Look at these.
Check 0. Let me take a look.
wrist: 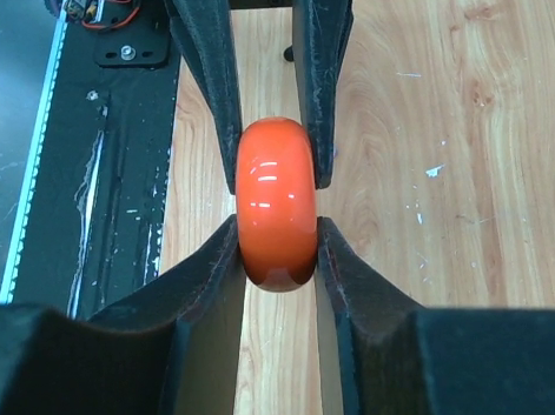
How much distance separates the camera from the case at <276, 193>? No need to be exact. 11 cm
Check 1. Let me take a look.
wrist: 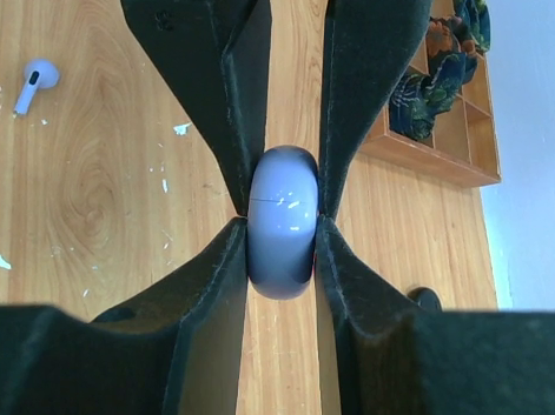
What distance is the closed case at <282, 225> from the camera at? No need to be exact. 13 cm
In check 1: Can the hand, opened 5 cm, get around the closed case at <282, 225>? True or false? True
